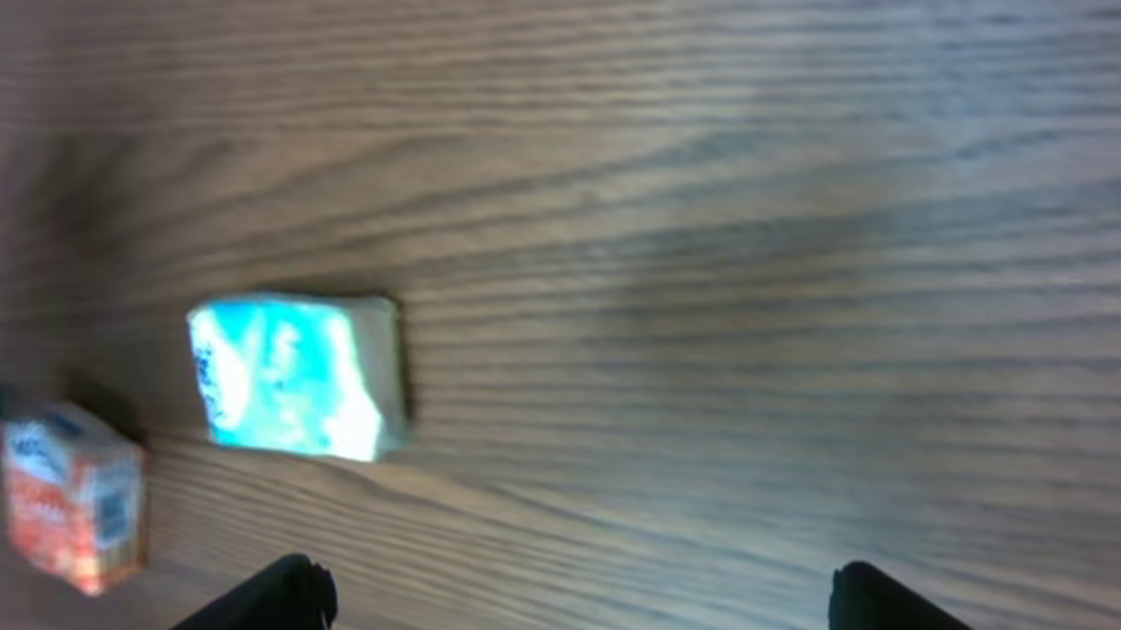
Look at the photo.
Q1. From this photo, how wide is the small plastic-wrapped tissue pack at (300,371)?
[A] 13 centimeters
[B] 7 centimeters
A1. B

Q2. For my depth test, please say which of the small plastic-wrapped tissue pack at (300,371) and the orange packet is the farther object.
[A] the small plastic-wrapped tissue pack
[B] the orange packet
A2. B

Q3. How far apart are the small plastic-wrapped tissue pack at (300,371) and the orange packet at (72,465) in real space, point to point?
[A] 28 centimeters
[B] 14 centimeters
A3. B

